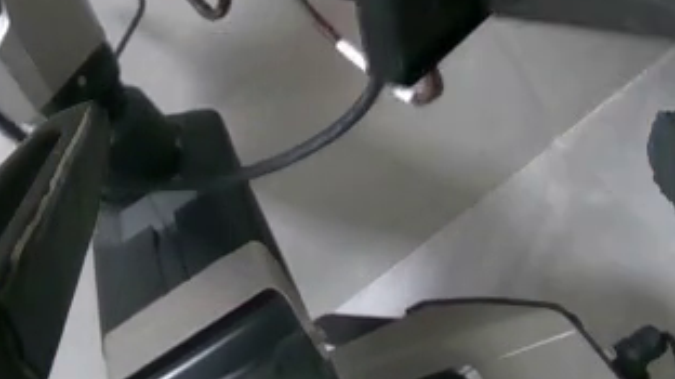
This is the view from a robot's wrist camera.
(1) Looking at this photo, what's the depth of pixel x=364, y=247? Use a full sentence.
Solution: In camera coordinates, pixel x=364, y=247 has a depth of 102.3 centimeters.
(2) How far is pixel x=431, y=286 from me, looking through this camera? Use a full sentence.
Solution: The distance from the camera to pixel x=431, y=286 is 97.1 centimeters.
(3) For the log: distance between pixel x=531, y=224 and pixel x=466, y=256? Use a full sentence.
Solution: Taking depth into account, pixel x=531, y=224 and pixel x=466, y=256 are 9.7 centimeters apart.
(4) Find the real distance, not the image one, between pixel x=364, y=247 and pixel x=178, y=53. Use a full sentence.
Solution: Between pixel x=364, y=247 and pixel x=178, y=53, the distance is 41.1 centimeters.
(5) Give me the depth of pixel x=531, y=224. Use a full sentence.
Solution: From where the picture was taken, pixel x=531, y=224 is about 93.2 centimeters away.
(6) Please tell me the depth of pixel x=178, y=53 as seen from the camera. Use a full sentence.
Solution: The depth of pixel x=178, y=53 is 75.6 centimeters.
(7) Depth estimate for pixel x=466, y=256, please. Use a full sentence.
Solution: Judging by eye, pixel x=466, y=256 is 96.3 centimeters from the camera.
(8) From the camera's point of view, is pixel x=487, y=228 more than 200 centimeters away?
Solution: Nope
